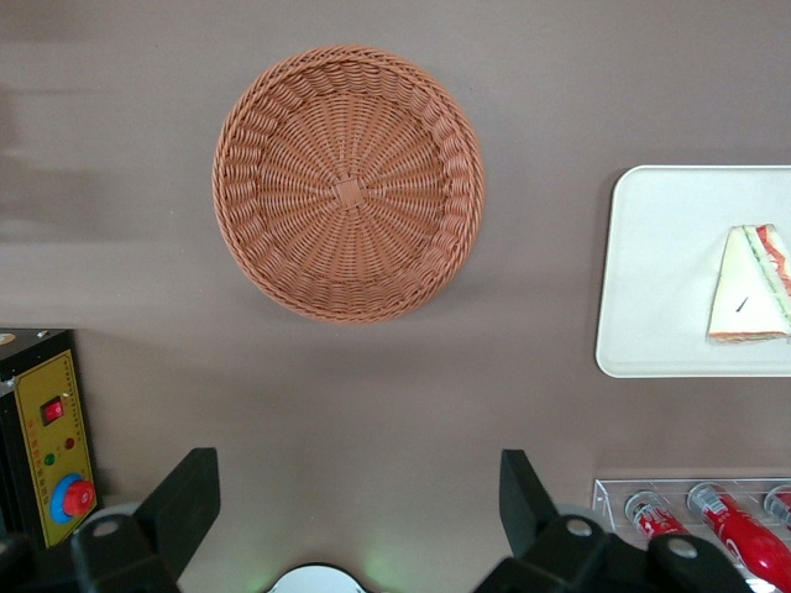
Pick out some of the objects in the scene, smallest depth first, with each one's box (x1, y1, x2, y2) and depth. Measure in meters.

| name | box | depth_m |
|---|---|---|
| sandwich | [708, 224, 791, 343] | 0.545 |
| round wicker basket | [213, 46, 484, 322] | 0.555 |
| yellow black control box | [0, 329, 98, 549] | 0.568 |
| white rectangular tray | [596, 166, 791, 378] | 0.579 |
| red bottle | [687, 482, 791, 593] | 0.582 |
| red bottle | [624, 490, 688, 540] | 0.641 |
| clear plastic tray | [592, 478, 791, 593] | 0.672 |

